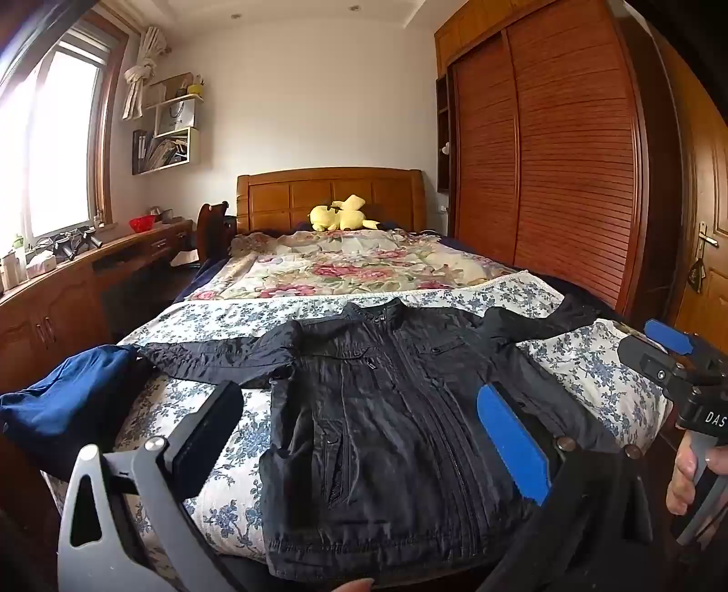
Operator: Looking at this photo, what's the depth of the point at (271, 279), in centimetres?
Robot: 111.2
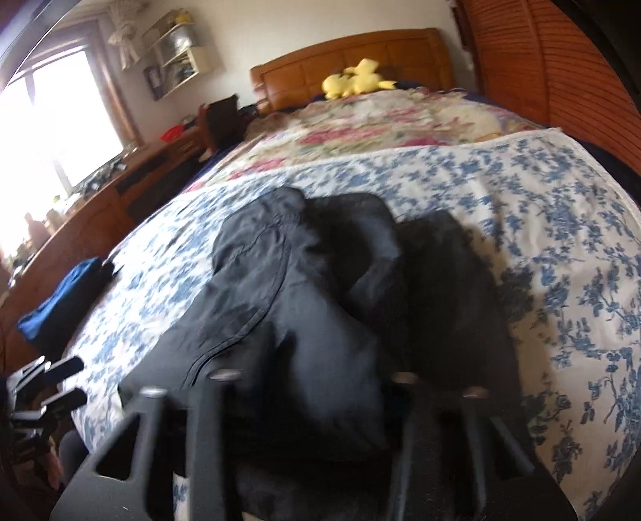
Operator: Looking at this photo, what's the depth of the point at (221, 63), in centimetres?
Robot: 142.2
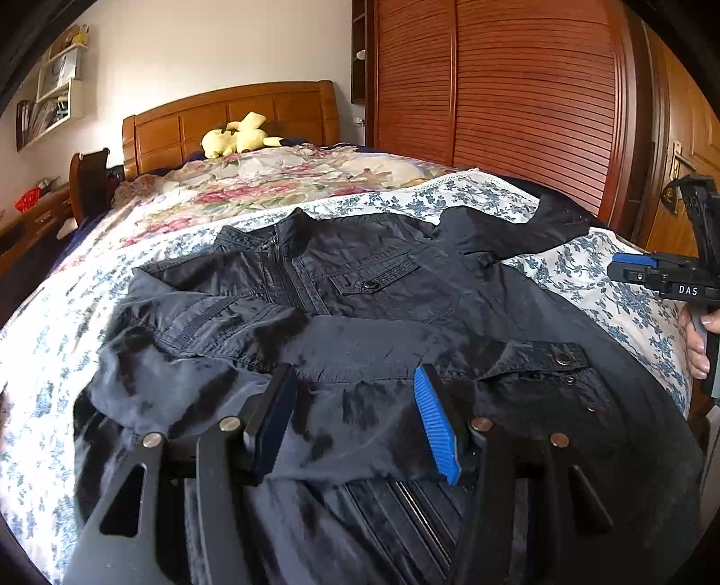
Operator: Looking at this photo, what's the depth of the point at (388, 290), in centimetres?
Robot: 32.1
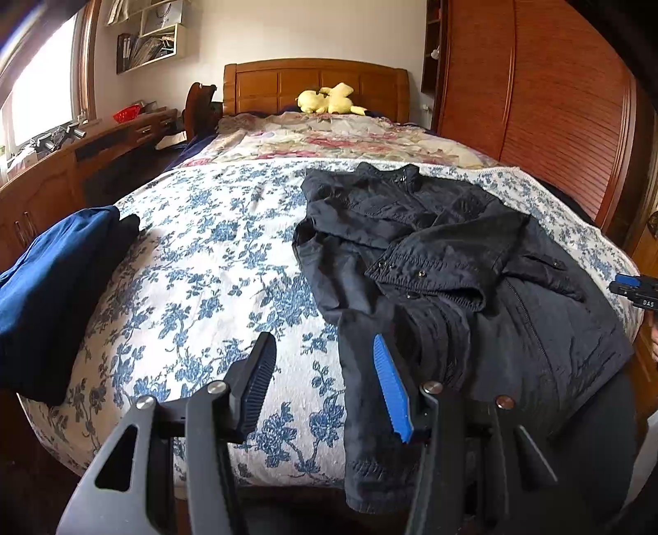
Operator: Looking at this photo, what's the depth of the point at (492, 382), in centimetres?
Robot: 16.0
